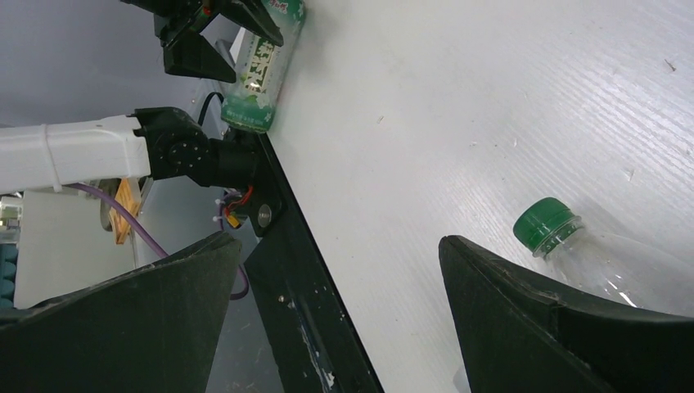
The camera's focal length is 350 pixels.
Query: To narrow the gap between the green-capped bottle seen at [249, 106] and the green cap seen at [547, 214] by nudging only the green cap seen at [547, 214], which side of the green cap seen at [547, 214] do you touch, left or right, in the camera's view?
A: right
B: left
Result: A: right
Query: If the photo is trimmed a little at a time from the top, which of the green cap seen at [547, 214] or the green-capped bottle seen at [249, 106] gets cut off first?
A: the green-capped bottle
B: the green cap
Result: A: the green-capped bottle
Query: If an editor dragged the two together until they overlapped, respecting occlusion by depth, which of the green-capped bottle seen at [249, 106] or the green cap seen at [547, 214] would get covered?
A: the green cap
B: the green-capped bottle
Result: B: the green-capped bottle
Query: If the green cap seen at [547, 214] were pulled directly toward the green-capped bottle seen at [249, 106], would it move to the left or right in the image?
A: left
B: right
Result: A: left
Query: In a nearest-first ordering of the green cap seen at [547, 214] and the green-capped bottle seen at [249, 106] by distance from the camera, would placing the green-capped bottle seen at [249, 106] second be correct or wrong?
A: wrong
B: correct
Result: B: correct
